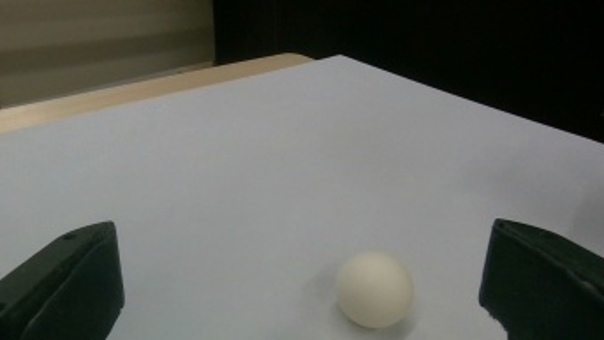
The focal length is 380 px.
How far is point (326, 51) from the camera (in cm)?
115.3
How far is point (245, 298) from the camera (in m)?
0.211
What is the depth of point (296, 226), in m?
0.264
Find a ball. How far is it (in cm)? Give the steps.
Location: (374, 289)
Opposite edges: (335, 289), (414, 289)
Size in the image = 414 - 335 = 79 px
Real size ≈ 3.9 cm
Distance = focal length * real size / size in the image = 380 * 3.9 / 79 = 18.8 cm
